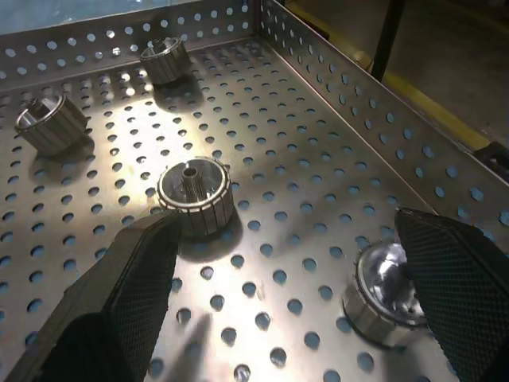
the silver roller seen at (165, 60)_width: 3.3 centimetres
